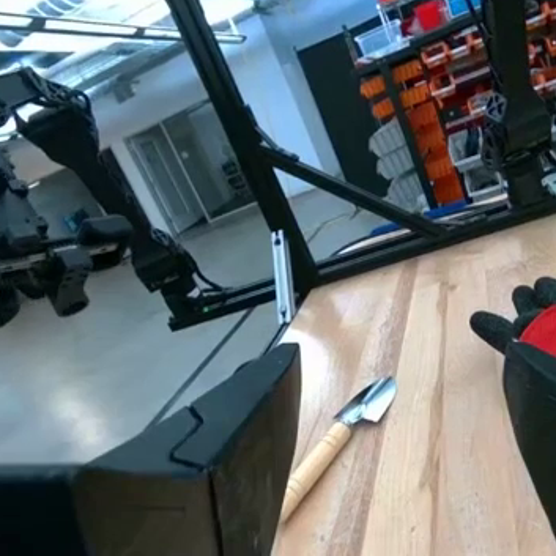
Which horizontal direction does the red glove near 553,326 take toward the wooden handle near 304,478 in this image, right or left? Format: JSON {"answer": "left"}
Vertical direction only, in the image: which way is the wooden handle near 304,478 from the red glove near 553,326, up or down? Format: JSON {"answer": "down"}
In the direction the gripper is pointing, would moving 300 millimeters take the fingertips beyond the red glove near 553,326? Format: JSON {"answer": true}
